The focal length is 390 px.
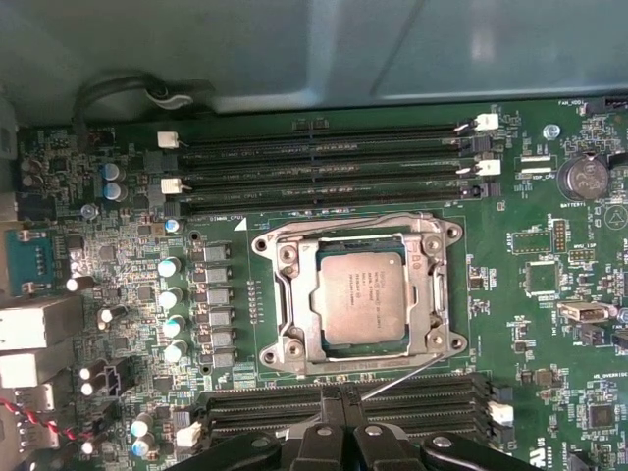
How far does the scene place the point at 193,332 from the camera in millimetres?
191

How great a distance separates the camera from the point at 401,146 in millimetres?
186

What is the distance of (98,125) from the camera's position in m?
0.185

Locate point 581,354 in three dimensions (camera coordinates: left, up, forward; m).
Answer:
(-0.137, -0.059, 0.197)

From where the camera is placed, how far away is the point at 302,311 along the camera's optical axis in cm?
18.5

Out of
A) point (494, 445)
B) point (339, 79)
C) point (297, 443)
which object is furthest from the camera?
point (494, 445)

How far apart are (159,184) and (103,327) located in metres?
0.074

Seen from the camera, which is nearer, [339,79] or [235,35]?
[235,35]

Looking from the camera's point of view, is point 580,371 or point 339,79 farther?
point 580,371

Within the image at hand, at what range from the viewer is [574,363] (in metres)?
0.197

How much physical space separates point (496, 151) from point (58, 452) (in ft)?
0.843

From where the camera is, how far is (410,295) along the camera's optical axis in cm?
18.5

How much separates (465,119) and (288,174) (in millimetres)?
87

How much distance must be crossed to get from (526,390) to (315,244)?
0.132 metres

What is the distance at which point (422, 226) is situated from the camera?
188 mm

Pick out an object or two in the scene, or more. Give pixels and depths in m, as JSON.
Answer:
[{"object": "cpu", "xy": [360, 297], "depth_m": 0.183}]

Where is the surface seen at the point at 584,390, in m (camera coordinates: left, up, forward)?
(-0.139, -0.077, 0.198)

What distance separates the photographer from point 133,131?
0.608ft
